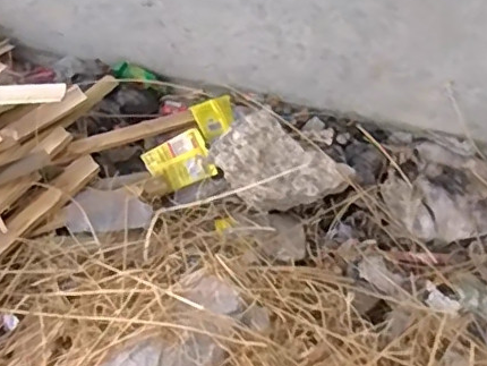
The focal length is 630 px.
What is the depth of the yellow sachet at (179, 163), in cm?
121.3
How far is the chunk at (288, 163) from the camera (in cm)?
116.0
